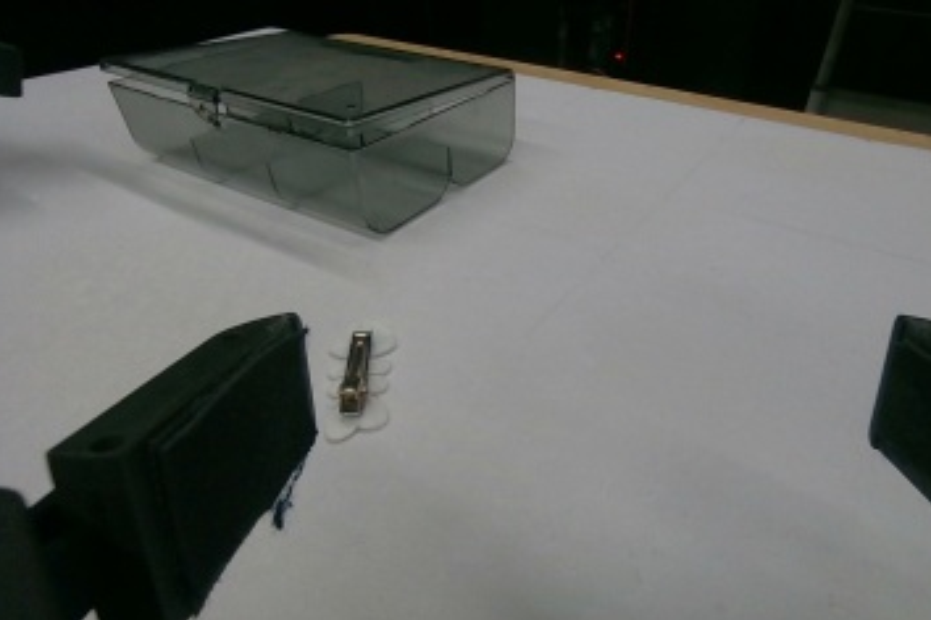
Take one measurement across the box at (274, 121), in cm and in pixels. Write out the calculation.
Actual span ≈ 21.1 cm
Endpoints: (114, 94), (500, 161)
Span in the image = √((500 - 114)² + (161 - 94)²) = 392 px
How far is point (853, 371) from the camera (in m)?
0.195
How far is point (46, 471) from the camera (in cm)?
15.9
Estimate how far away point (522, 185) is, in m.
0.306
